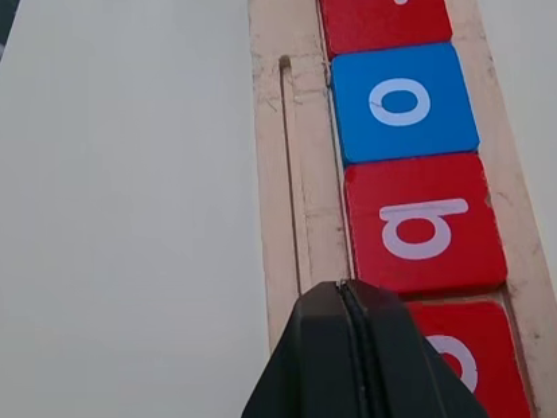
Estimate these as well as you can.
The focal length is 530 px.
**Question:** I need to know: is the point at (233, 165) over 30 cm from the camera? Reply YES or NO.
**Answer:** NO

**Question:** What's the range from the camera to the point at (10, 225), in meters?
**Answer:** 0.155 m from the camera.

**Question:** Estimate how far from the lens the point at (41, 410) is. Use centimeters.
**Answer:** Approximately 13.3 cm.

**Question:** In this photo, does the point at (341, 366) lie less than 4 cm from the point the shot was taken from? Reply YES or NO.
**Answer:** NO

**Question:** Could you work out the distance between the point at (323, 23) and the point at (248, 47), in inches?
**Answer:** Straight line: 1.2 in.

